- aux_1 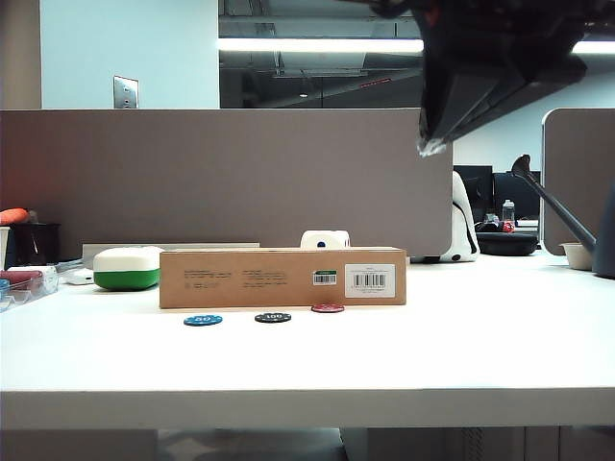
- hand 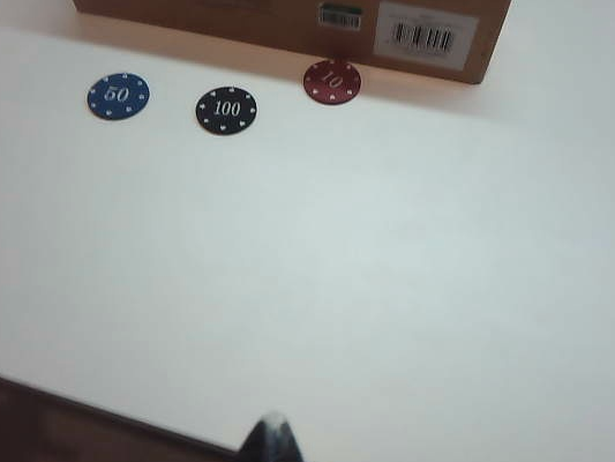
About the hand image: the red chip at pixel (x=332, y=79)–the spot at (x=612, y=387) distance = 9 in
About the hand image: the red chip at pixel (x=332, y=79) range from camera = 14 in
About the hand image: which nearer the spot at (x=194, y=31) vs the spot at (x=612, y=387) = the spot at (x=612, y=387)
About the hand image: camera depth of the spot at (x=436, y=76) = 14 in
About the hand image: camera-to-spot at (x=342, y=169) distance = 12 in
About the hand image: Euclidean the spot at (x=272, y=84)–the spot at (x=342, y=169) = 3 in
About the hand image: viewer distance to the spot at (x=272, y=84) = 14 in
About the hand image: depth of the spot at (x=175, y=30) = 15 in
